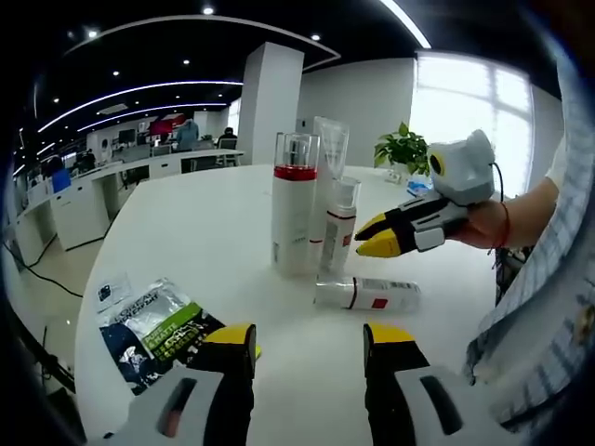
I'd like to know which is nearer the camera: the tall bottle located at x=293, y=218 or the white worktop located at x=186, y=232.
The tall bottle
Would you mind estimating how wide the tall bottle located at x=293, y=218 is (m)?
0.044 m
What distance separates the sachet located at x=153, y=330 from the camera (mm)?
129 mm
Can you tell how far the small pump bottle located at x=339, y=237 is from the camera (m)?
0.219 m
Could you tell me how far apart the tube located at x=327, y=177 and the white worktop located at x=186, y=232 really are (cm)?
25.8 cm
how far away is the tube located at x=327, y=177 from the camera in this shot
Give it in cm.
22.1 cm
